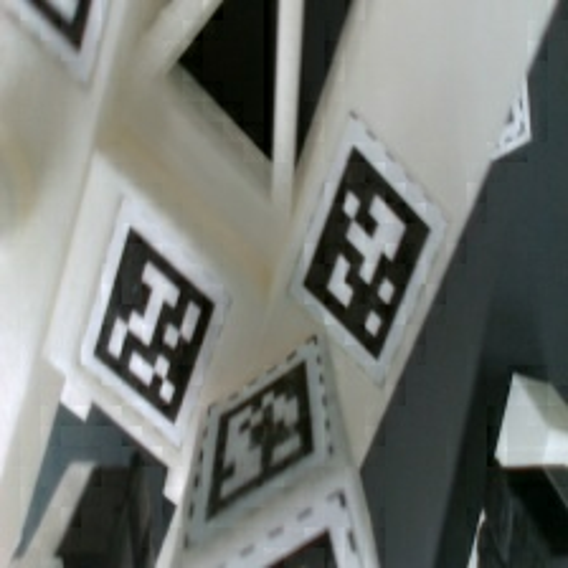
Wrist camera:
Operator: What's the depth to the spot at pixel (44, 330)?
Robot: 8.6 centimeters.
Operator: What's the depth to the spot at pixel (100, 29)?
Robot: 7.5 centimeters.
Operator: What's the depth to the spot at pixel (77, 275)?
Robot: 8.4 centimeters.
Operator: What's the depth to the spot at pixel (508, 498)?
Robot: 7.7 centimeters.
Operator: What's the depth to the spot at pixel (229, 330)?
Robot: 8.8 centimeters.
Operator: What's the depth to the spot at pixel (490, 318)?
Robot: 19.9 centimeters.
